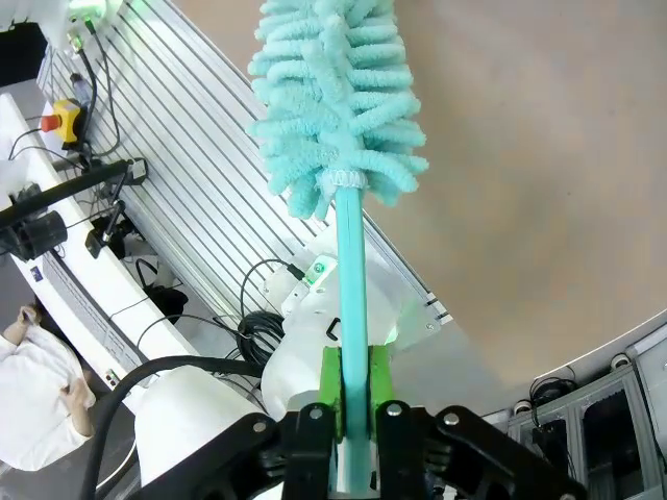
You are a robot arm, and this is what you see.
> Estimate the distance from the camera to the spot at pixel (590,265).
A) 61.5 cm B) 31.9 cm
B) 31.9 cm
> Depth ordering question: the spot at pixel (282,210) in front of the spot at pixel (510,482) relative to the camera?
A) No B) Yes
A) No
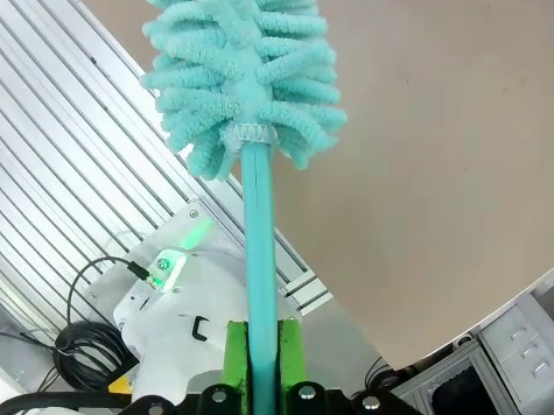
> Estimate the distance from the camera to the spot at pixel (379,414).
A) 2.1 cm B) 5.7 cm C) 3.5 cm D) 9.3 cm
D) 9.3 cm
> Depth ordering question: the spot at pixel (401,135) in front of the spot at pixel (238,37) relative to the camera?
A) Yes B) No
B) No
